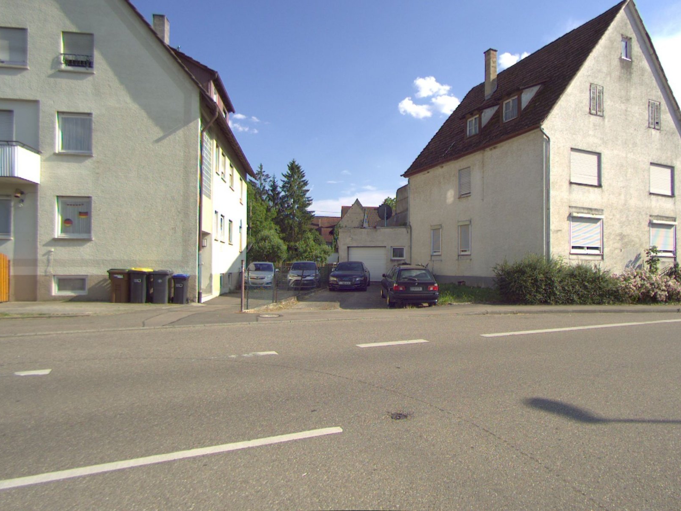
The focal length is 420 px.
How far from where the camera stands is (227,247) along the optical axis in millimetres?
21067

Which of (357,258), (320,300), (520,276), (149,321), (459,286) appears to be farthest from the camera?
(357,258)

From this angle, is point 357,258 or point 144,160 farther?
point 357,258

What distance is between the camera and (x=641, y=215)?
18508mm

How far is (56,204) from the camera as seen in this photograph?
47.4ft

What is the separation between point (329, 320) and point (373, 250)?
15.9 metres

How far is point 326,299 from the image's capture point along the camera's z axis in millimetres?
16415

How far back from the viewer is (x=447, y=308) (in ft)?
41.3

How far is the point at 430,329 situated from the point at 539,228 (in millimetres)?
9653

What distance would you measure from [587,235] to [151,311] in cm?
1658

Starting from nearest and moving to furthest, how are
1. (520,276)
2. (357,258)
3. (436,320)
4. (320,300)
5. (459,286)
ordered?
(436,320) < (520,276) < (320,300) < (459,286) < (357,258)

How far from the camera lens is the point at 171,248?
573 inches

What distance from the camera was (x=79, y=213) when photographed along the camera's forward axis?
14481 mm

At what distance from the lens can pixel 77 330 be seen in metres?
8.53

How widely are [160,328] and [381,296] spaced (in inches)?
406

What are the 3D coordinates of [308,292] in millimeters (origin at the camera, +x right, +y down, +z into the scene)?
(-1374, 1579, 18459)

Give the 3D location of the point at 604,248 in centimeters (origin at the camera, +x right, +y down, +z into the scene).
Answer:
(1136, -30, 1748)

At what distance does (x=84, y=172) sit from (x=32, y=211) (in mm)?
2052

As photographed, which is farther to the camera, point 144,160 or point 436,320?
point 144,160

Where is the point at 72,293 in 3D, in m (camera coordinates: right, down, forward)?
(-8.75, 1.20, 14.25)

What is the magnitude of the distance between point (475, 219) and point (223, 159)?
1216 centimetres

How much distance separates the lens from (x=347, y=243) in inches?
1032

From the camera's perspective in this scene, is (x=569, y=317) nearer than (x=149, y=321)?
No
